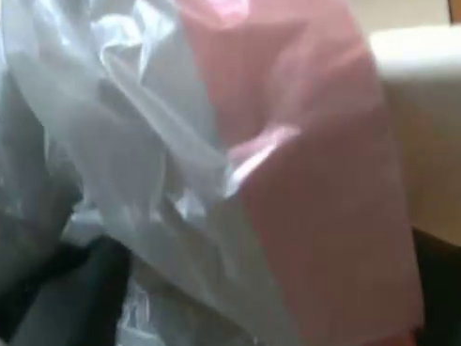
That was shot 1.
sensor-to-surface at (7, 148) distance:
94mm.
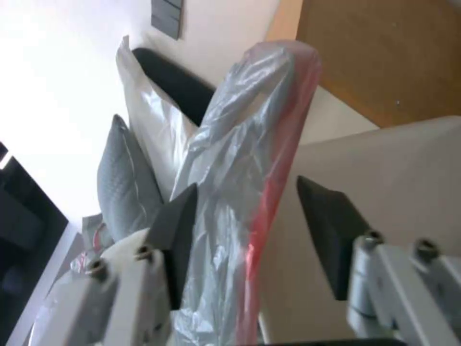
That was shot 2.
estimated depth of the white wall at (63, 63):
978mm.
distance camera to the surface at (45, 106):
1295mm.
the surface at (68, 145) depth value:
1571mm.
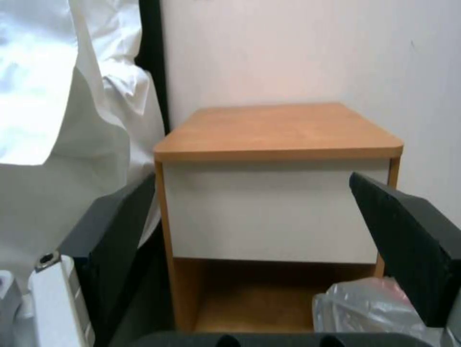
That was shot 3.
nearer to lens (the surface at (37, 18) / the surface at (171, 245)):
The surface at (37, 18).
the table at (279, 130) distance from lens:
431mm.
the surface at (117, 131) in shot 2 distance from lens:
726mm.
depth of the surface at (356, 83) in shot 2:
290mm.
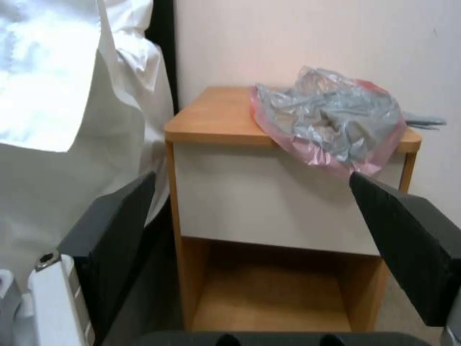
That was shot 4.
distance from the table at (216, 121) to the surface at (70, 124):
296mm.
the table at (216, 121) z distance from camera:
407mm.
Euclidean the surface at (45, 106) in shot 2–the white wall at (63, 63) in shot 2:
462mm.
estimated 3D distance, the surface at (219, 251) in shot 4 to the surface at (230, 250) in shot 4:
34mm.
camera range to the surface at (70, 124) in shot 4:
120mm.
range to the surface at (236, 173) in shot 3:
380mm.
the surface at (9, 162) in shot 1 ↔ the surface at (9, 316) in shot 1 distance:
30mm.
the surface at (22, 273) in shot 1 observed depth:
111mm.
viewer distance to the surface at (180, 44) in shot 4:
653mm.
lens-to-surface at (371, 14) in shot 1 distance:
268mm.
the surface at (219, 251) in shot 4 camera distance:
722mm.
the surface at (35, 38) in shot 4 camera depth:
123mm.
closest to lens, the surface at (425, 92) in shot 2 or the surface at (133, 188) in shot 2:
The surface at (425, 92) in shot 2.
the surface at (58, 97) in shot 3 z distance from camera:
131mm.
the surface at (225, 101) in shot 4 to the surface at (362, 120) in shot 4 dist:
287mm.
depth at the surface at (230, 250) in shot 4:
726mm.
